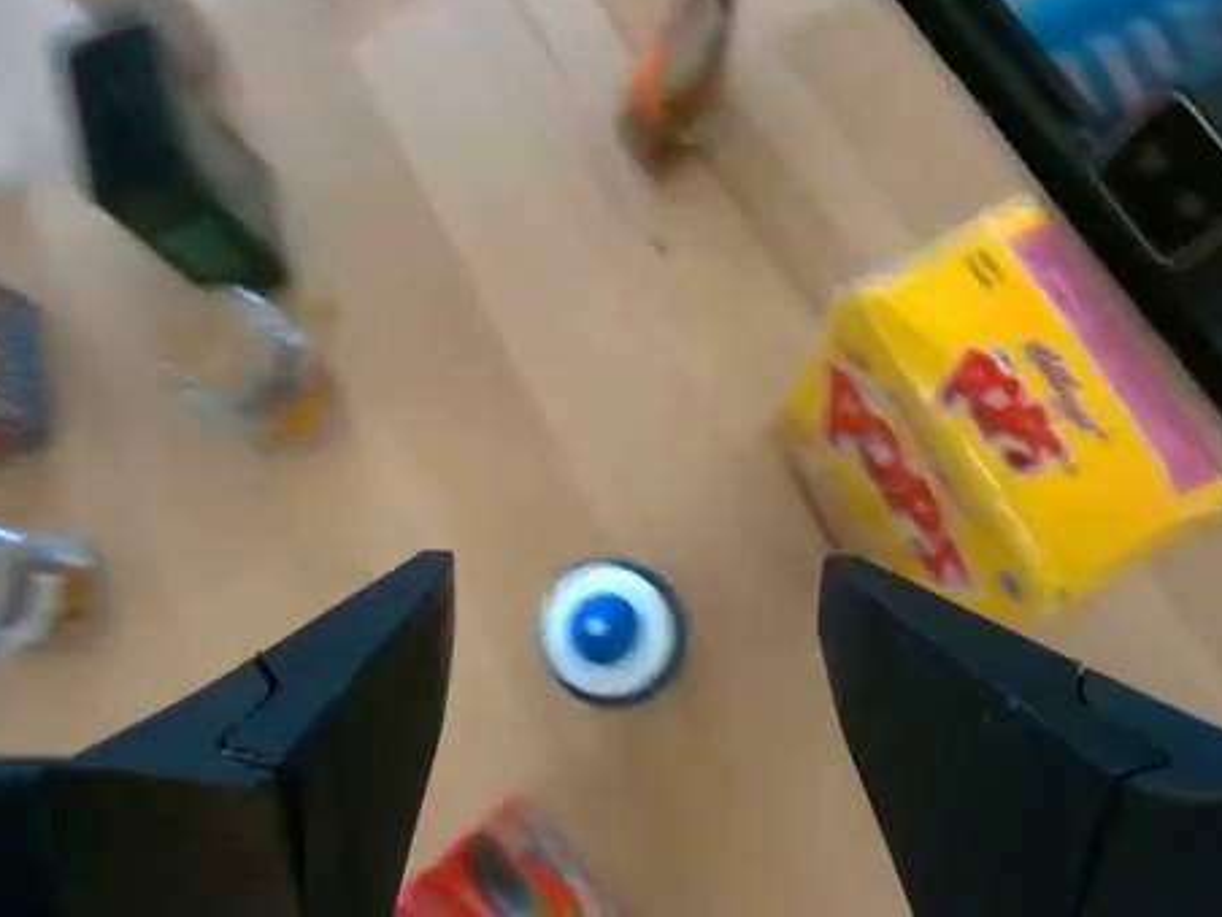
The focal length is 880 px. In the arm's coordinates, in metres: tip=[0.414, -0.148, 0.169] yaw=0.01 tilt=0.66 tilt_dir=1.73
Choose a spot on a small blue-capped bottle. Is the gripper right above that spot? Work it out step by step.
Small blue-capped bottle: at (609, 626)
Spot straight below the gripper: (649, 639)
Offset right in the image ≈ -0.008 m
Offset up in the image ≈ 0.002 m
Image right, in the arm's axes = (cos(yaw), sin(yaw)) = (cos(0.01), sin(0.01)) = (1.000, 0.010)
Image up, in the arm's axes = (-sin(yaw), cos(yaw)) = (-0.010, 1.000)
Move = offset right · image right + offset up · image up = -0.008 · (1.000, 0.010) + 0.002 · (-0.010, 1.000) = (-0.008, 0.002) m
New position = tip + move = (0.414, -0.148) + (-0.008, 0.002) = (0.406, -0.146) m
Length of the move = √((-0.008)² + 0.002²) = 0.008 m
Lined up (within 0.02 m)? 0.008 < 0.02, so yes
